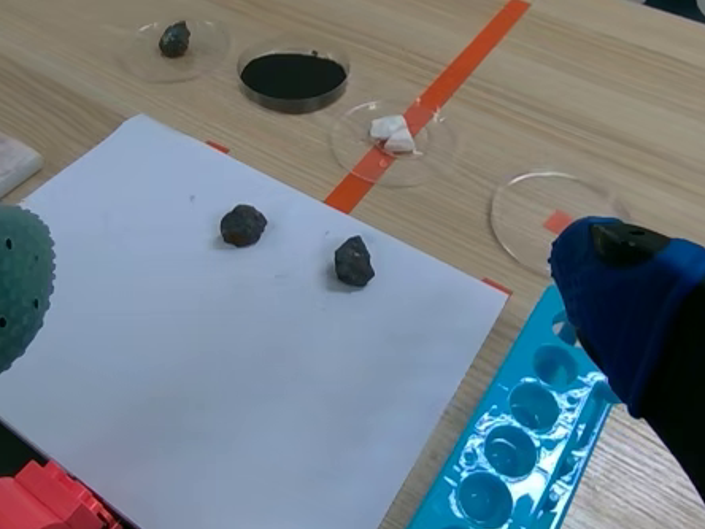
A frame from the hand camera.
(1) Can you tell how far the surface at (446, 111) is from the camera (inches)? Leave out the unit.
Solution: 18.7
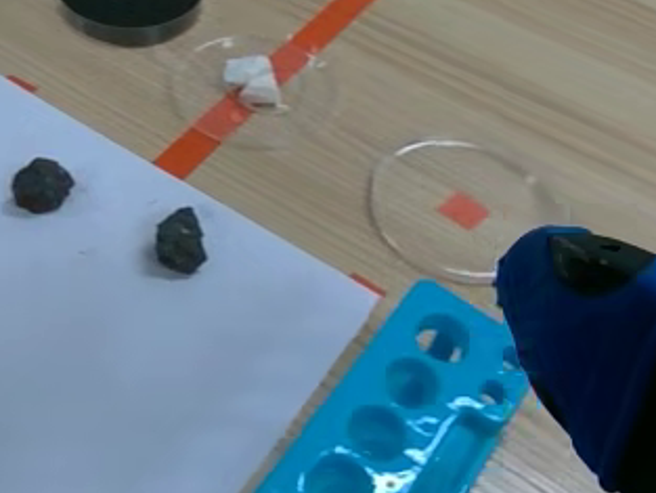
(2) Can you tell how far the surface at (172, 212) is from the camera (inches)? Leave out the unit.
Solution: 14.7
